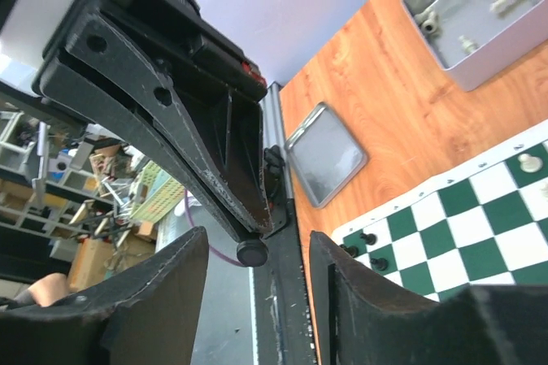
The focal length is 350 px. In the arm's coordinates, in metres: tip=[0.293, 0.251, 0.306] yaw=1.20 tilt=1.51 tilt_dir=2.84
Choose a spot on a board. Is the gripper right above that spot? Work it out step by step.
Board: at (471, 231)
Where the gripper would land: (503, 336)
Offset right in the picture ≈ 0.005 m, after correcting for the viewing angle (in raw pixels, the point is left of the landing spot)
Offset up in the picture ≈ 0.104 m
Picture right, in the arm's axes = (cos(yaw), sin(yaw)) = (cos(1.20), sin(1.20)) = (0.362, 0.932)
Picture up, in the arm's axes = (-sin(yaw), cos(yaw)) = (-0.932, 0.362)
Move = offset right * picture right + offset up * picture up = 0.005 * (0.362, 0.932) + 0.104 * (-0.932, 0.362) = (-0.095, 0.042) m
Goal = tip + move = (0.293, 0.251) + (-0.095, 0.042) = (0.198, 0.293) m
Distance to move = sqrt((-0.095)^2 + 0.042^2) = 0.104 m
Lined up (within 0.02 m)? 0.104 >= 0.02, so no
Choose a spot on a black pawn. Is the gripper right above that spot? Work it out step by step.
Black pawn: at (369, 239)
Where the gripper would land: (503, 336)
Offset right in the picture ≈ -0.116 m
Offset up in the picture ≈ 0.137 m
Picture right, in the arm's axes = (cos(yaw), sin(yaw)) = (cos(1.20), sin(1.20)) = (0.362, 0.932)
Picture up, in the arm's axes = (-sin(yaw), cos(yaw)) = (-0.932, 0.362)
Move = offset right * picture right + offset up * picture up = -0.116 * (0.362, 0.932) + 0.137 * (-0.932, 0.362) = (-0.170, -0.059) m
Goal = tip + move = (0.293, 0.251) + (-0.170, -0.059) = (0.123, 0.192) m
Distance to move = sqrt((-0.170)^2 + (-0.059)^2) = 0.180 m
Lined up (within 0.02 m)? 0.180 >= 0.02, so no
